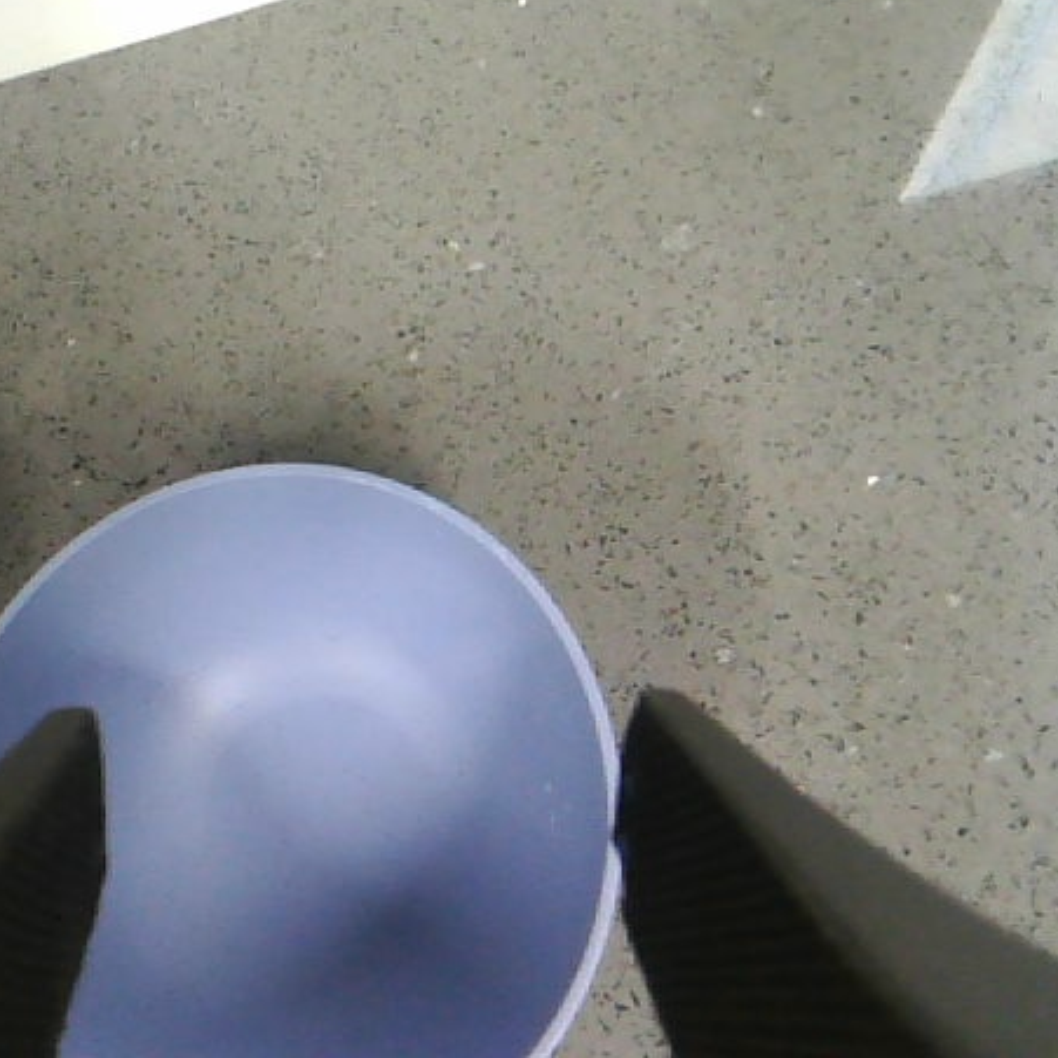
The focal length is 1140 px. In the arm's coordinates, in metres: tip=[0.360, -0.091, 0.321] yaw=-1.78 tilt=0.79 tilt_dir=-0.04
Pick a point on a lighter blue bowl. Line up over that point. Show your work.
Lighter blue bowl: at (343, 695)
Spot straight below the gripper: (502, 890)
Error right in the image ≈ -0.042 m
Error up in the image ≈ 0.053 m
Image right, in the arm's axes = (cos(yaw), sin(yaw)) = (cos(-1.78), sin(-1.78)) = (-0.208, -0.978)
Image up, in the arm's axes = (-sin(yaw), cos(yaw)) = (0.978, -0.208)
Move = error right · image right + error up · image up = -0.042 · (-0.208, -0.978) + 0.053 · (0.978, -0.208) = (0.061, 0.030) m
Target = tip + move = (0.360, -0.091) + (0.061, 0.030) = (0.421, -0.061) m
Distance to move = √(0.061² + 0.030²) = 0.068 m
Lined up before the move (within 0.02 m)? 0.068 ≥ 0.02, so no
